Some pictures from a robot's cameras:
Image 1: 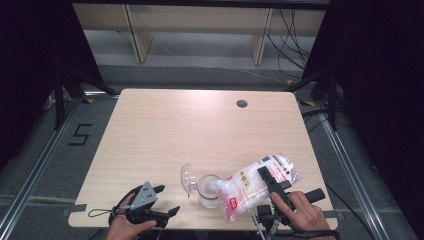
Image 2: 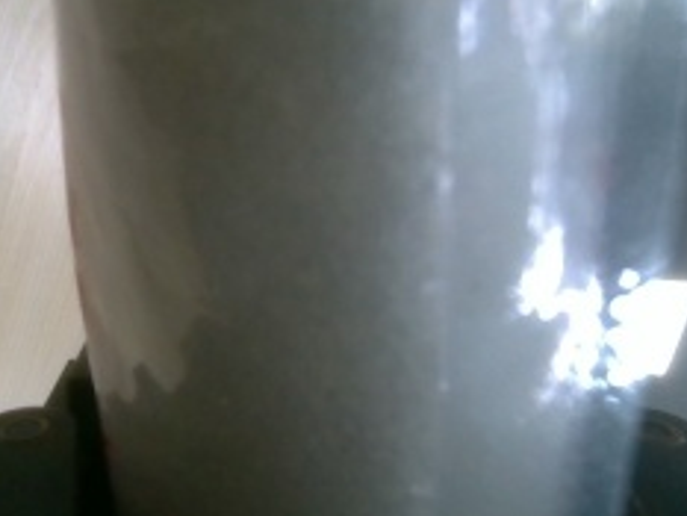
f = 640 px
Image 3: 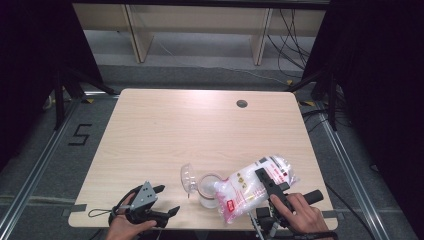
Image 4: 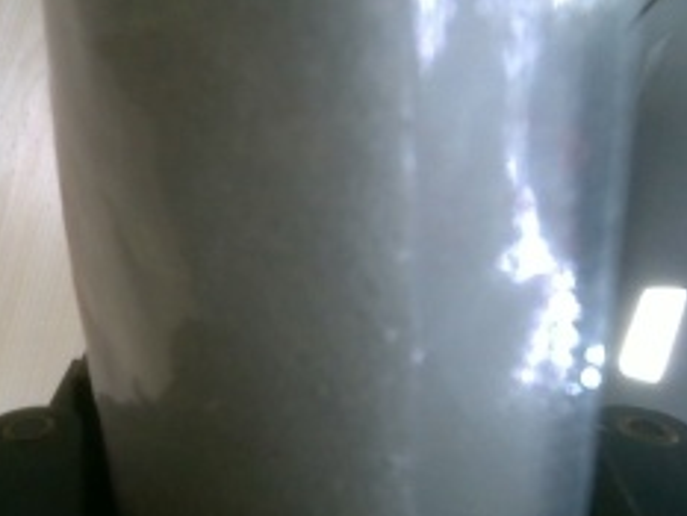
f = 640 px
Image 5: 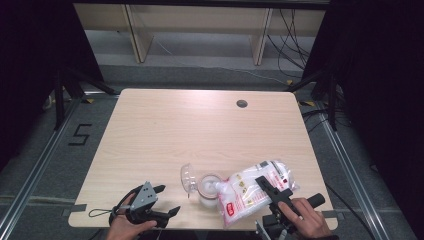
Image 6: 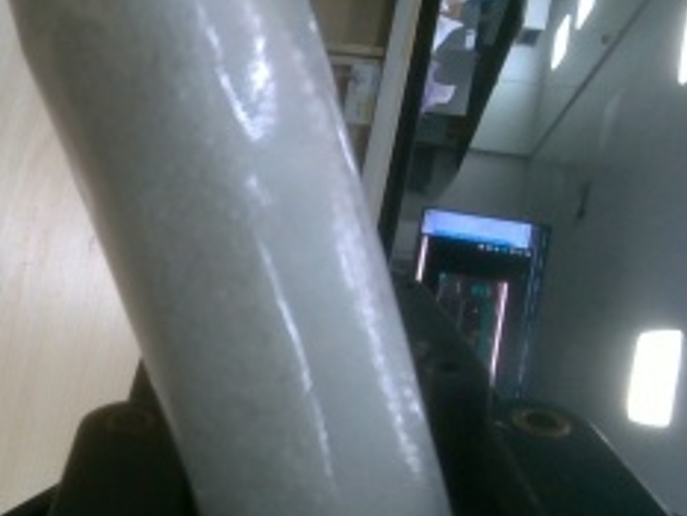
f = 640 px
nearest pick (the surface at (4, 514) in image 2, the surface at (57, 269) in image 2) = The surface at (4, 514) in image 2
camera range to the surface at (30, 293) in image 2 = 33.3 cm
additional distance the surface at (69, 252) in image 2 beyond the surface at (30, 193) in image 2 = 6.1 cm
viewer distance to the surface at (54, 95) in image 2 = 29.9 cm
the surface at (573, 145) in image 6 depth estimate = 431.9 cm
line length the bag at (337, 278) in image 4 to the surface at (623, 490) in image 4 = 3.9 cm
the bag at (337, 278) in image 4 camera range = 5.5 cm
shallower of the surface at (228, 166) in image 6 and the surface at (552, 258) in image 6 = The surface at (228, 166) in image 6
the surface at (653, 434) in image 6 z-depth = 345.9 cm
